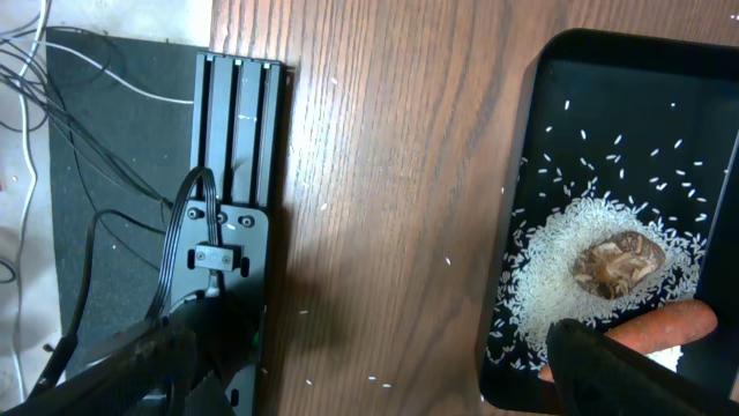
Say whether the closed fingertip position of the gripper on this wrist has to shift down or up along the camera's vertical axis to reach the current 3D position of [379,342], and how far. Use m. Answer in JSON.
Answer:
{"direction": "down", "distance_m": 0.079}

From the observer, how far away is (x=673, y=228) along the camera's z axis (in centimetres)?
29.0

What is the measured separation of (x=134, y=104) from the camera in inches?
30.64

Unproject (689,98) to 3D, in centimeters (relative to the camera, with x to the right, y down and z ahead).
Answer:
(23.3, -8.1, 27.3)

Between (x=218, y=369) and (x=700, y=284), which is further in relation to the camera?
(x=700, y=284)

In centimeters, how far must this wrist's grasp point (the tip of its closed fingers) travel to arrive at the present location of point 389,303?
21.9

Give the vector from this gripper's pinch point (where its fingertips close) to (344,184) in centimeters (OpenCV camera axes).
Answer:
(-2.1, -5.3, 19.7)

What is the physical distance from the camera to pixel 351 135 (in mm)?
285

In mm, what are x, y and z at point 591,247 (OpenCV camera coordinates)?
(172, 30, 292)

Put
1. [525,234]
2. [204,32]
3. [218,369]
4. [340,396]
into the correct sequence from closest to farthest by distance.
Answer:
[218,369], [525,234], [340,396], [204,32]

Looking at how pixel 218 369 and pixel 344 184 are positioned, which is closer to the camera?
pixel 218 369

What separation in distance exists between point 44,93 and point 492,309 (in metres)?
0.970

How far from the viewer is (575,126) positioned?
27.8 cm

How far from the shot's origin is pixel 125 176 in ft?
2.640

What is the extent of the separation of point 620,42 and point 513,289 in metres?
0.190

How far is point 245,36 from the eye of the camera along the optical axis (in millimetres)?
273

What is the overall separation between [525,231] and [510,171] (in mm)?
49

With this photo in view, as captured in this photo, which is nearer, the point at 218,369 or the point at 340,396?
the point at 218,369

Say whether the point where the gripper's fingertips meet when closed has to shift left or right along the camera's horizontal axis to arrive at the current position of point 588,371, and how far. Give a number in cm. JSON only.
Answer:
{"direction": "right", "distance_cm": 4.7}

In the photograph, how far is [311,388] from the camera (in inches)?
12.79

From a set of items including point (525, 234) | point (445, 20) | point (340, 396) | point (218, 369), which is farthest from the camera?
point (340, 396)

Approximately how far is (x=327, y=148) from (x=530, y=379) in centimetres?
25.5

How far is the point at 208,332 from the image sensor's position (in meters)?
0.249

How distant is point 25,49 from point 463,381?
1021 millimetres

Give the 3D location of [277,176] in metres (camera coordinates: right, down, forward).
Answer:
(-0.073, -0.025, 0.290)

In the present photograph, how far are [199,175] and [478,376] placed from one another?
26.2 centimetres

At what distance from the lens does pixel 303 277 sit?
1.006ft
